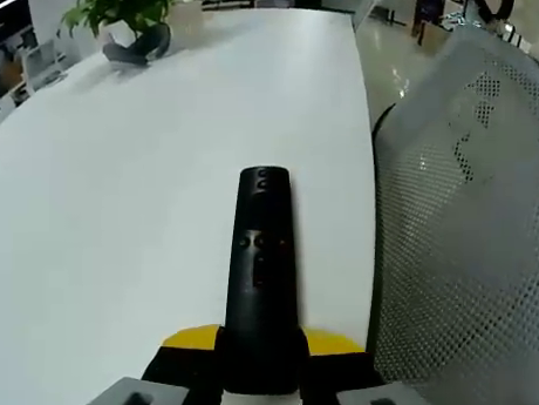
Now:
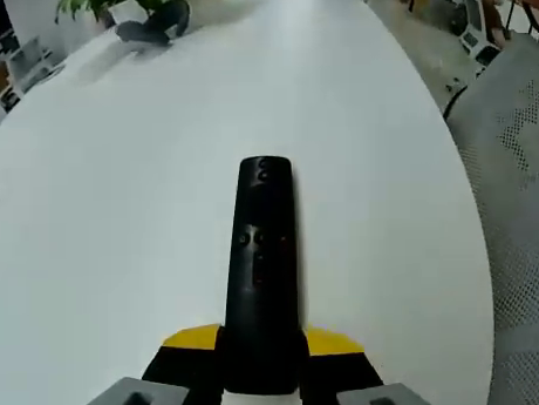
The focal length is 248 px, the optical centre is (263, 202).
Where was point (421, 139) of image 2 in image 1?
[326, 153]
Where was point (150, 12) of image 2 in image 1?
[138, 34]
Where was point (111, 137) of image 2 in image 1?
[73, 144]
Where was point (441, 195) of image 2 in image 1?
[324, 209]
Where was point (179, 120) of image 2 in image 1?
[120, 134]
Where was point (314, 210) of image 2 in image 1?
[178, 212]
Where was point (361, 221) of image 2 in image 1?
[215, 225]
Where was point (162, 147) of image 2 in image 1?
[100, 155]
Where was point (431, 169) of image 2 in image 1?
[324, 183]
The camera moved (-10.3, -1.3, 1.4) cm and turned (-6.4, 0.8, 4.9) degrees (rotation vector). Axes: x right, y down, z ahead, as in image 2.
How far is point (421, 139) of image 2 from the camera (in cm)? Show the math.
In image 1: (326, 153)
Lens distortion: too large to triangulate
Depth by eye ~ 20.0 cm
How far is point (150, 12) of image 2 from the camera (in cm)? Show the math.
In image 1: (138, 34)
Lens distortion: too large to triangulate
Depth by eye ~ 39.5 cm
